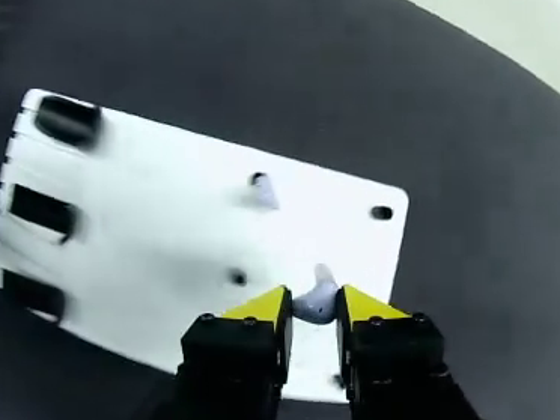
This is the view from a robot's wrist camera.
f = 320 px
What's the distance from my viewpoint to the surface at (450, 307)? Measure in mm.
I'd estimate 207 mm.

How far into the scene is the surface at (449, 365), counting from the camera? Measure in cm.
20.3 cm, roughly.

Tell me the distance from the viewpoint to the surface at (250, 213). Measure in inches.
7.7 in.

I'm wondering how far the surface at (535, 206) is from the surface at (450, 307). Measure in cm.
The distance is about 12.7 cm.

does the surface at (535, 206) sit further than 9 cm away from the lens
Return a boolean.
true

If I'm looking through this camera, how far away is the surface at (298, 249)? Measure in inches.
7.8 in or so.

